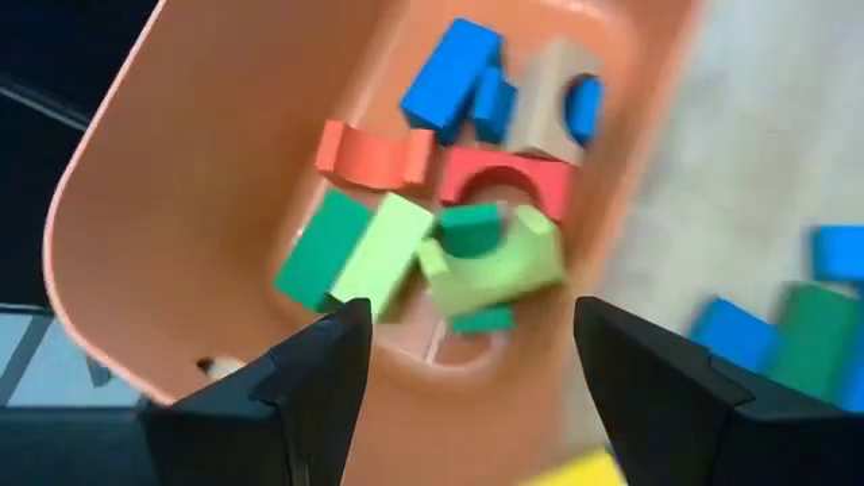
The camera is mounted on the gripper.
Tell me whether the jaws would still fall short of the small pale block seen at (373,274) once pushed 80 mm along their axis. Answer yes or no. Yes.
Looking at the gripper, is the small pale block seen at (373,274) off to its left or its right? Tell me briefly. Easy: left.
From this vantage point, how far off is the tan block seen at (537,135)? Tell me briefly. Around 206 mm.
Exercise: find the lateral displacement from the fingertips to the tan block seen at (537,135). Answer in a sentence. That's 38 mm right.
